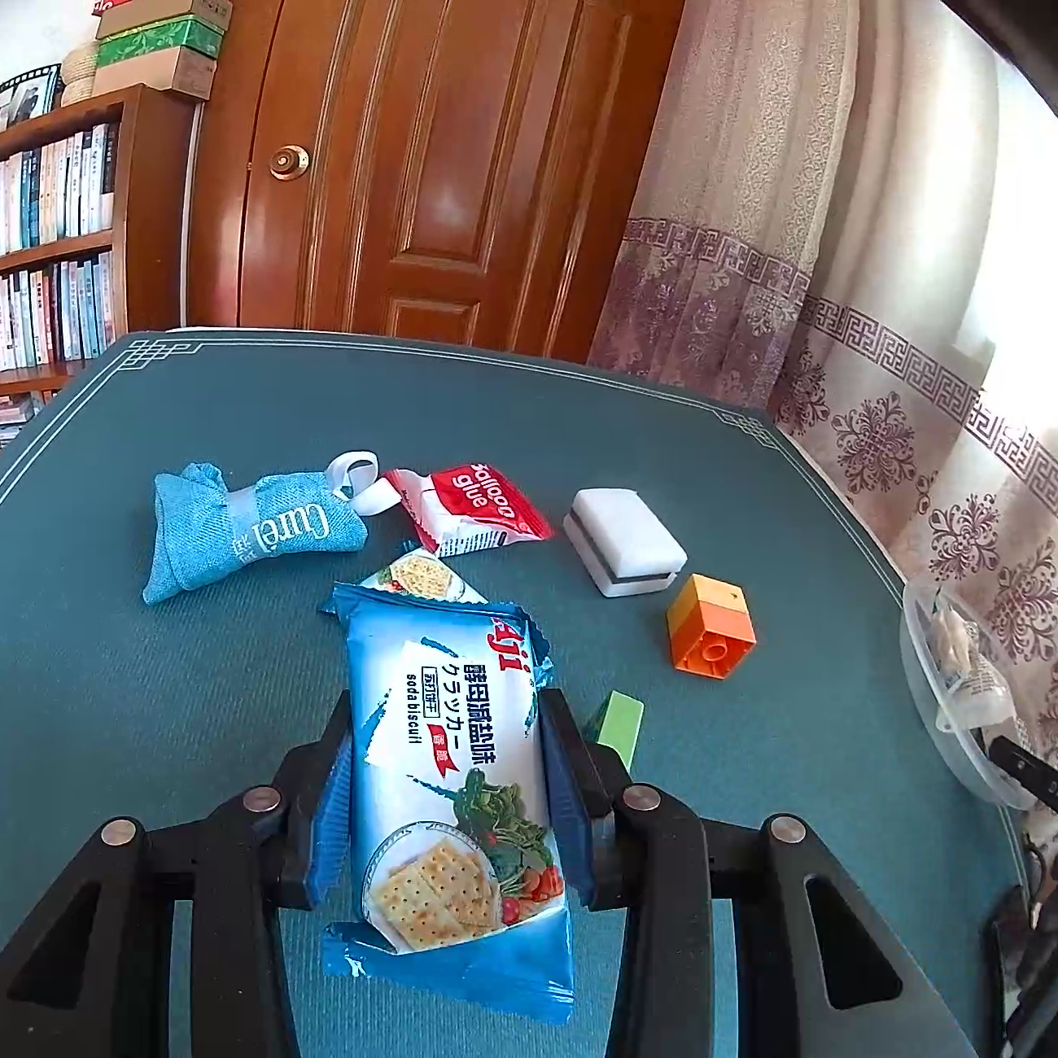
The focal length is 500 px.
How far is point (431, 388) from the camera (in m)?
0.394
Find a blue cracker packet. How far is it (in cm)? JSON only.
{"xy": [459, 883], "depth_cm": 8.5}
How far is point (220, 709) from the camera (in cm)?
17.2
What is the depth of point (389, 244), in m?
0.785
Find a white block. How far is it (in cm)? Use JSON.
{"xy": [622, 541], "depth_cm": 24.5}
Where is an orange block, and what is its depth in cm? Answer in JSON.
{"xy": [707, 622], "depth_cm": 21.0}
